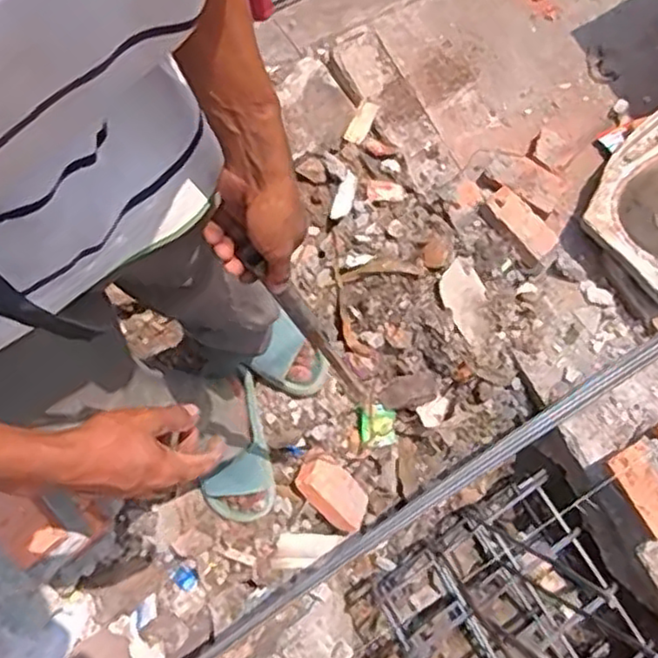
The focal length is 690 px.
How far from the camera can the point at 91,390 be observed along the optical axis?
0.732 m

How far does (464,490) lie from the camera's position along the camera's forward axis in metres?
1.470

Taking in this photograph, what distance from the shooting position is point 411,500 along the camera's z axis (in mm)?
1432

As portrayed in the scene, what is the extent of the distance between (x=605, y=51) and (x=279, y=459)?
44.16 inches

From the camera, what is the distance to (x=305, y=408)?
1.342m

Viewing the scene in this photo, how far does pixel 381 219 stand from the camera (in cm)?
134.7

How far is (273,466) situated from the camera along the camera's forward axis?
134.5 cm

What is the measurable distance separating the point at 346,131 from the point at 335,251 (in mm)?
308

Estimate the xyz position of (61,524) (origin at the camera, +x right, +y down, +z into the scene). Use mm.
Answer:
(-411, 301, 1160)

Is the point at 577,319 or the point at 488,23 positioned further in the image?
the point at 488,23

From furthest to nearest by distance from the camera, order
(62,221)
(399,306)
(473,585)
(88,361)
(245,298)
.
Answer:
(473,585) → (399,306) → (245,298) → (88,361) → (62,221)

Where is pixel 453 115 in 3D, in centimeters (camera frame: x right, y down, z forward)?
(26.9, -46.4, 145.8)

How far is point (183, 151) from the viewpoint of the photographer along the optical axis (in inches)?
23.06

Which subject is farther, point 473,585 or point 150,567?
point 473,585

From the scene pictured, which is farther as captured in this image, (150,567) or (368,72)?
(368,72)

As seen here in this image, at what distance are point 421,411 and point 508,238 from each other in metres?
0.377

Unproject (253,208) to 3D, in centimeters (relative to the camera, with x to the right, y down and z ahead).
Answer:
(-6.0, -10.0, 57.4)

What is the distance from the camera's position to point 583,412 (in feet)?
4.210

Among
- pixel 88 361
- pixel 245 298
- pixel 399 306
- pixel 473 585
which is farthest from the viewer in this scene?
pixel 473 585

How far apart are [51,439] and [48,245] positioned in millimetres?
142

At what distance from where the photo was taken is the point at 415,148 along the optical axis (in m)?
1.459

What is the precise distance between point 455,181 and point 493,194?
9.7 cm

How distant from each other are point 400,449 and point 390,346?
8.90 inches
